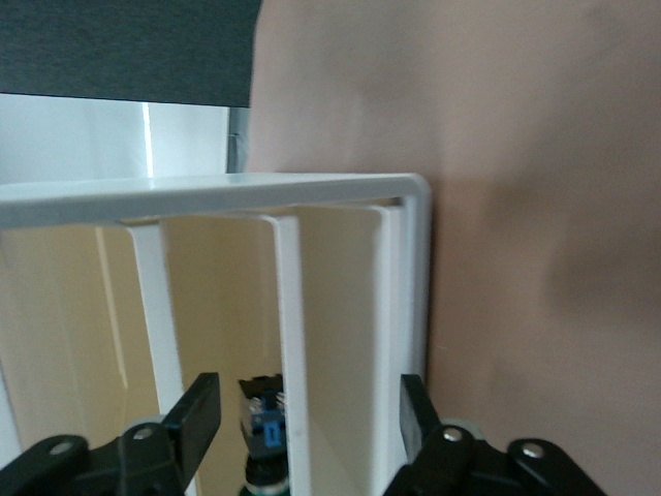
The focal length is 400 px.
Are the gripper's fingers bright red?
No, they're black.
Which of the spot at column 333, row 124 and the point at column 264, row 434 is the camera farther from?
the spot at column 333, row 124
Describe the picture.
Two black gripper fingers are in front of a pale, open-fronted structure with upright dividers, with a small black and blue object inside it and a plain pinkish-brown surface to the right.
